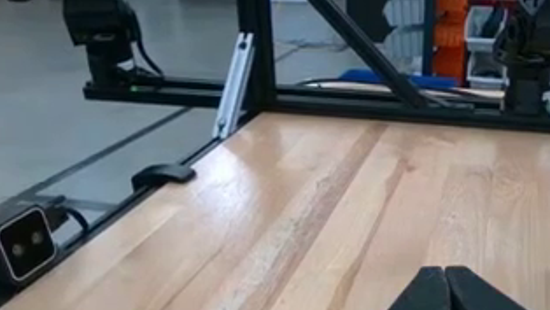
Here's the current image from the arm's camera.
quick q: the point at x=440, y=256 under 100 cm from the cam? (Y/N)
Y
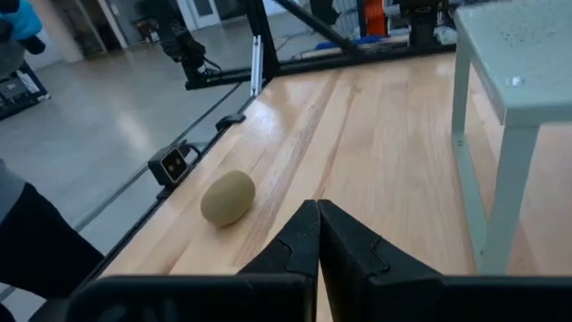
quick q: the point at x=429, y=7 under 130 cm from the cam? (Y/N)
Y
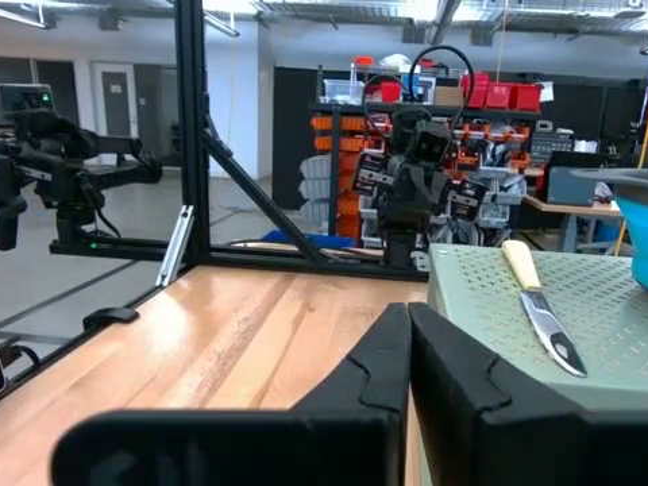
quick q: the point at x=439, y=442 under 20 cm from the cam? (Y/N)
Y
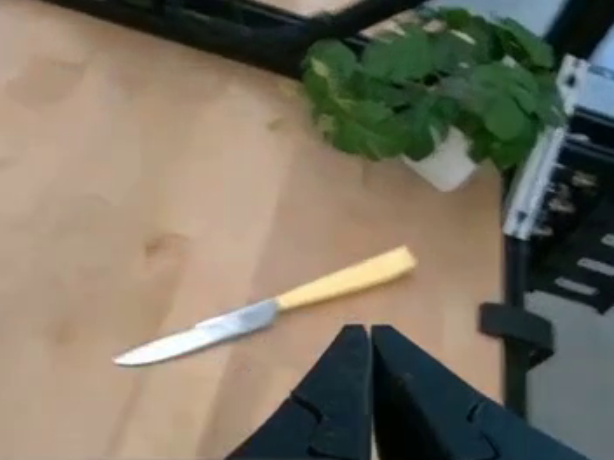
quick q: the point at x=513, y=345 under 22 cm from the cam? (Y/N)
N
